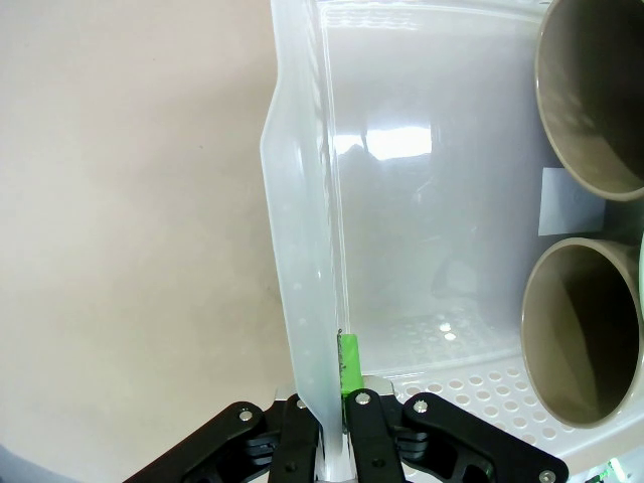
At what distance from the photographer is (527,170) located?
0.16 m

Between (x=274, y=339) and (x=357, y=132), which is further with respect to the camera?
(x=274, y=339)

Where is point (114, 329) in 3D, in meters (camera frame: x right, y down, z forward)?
(-0.132, 0.053, 0.202)

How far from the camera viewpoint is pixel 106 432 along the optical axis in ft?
0.78

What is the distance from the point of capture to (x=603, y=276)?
163 mm

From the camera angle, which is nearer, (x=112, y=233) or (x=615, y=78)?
(x=615, y=78)

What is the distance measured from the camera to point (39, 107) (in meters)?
0.16

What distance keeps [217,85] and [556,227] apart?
194mm

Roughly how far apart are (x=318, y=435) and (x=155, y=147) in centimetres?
15.1

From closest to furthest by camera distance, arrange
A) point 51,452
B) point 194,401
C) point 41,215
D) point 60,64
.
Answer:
point 60,64
point 41,215
point 194,401
point 51,452

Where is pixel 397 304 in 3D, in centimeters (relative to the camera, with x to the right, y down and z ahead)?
(4.0, 3.0, 18.8)

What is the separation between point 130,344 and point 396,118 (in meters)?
0.20

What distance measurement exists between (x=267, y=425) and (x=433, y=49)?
6.48 inches

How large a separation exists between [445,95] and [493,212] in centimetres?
6.4

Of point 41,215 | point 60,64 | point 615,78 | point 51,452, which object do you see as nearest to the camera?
point 615,78

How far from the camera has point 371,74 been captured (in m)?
0.15

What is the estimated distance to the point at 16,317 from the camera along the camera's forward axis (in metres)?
0.21

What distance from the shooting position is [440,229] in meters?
0.18

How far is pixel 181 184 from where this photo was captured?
17.2cm

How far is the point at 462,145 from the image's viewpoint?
0.521 ft

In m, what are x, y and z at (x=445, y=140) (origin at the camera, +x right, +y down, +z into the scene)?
(0.058, -0.049, 0.158)

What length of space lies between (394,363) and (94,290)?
7.34 inches

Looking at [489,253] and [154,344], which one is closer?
[489,253]
